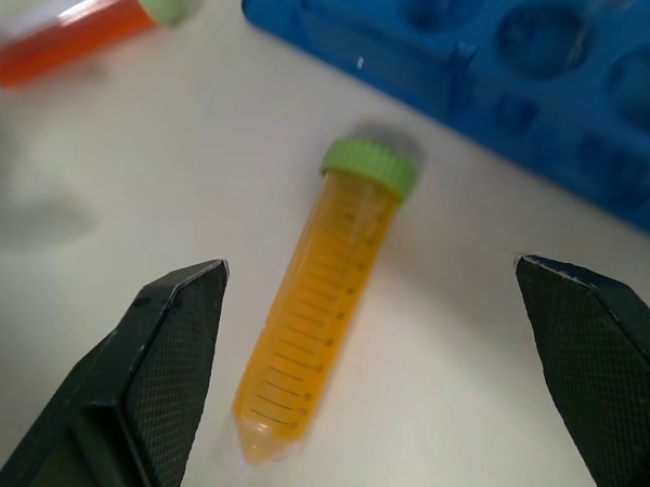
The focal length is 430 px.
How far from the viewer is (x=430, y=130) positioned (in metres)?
0.171

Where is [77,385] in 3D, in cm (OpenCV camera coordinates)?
(-3.4, 1.9, 5.8)

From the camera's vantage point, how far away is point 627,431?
0.207 ft

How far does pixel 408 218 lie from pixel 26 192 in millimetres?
178

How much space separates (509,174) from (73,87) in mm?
207

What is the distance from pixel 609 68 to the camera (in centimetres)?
12.0

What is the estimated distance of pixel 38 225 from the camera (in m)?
0.197

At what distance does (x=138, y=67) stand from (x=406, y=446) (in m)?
0.203

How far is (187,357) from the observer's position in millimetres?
76

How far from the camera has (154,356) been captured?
64 millimetres

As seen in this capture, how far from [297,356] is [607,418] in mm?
91

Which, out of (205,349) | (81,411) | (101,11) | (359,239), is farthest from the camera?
(101,11)

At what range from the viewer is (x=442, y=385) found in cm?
14.8

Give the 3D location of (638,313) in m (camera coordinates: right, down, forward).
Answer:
(0.050, 0.011, 0.067)

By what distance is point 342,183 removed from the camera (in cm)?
14.9

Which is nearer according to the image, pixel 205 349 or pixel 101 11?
pixel 205 349

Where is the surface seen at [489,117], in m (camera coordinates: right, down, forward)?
(0.057, -0.044, 0.148)

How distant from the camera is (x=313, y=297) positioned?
0.468ft

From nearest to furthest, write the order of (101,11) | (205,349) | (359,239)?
(205,349) → (359,239) → (101,11)

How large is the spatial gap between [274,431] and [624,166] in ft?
0.450

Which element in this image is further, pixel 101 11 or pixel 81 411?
pixel 101 11

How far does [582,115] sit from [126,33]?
7.80 inches
